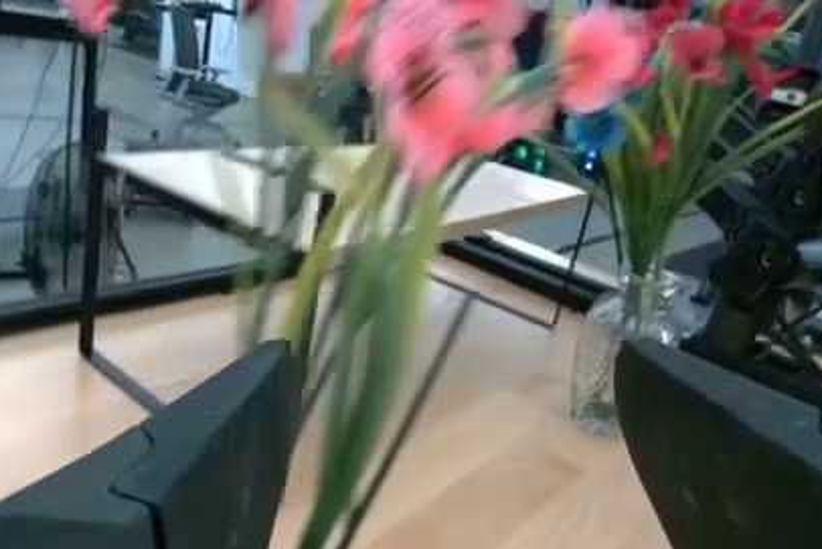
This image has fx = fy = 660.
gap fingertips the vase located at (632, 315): 15.5 inches
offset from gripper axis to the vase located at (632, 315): 6.4 inches to the right, 6.0 inches down
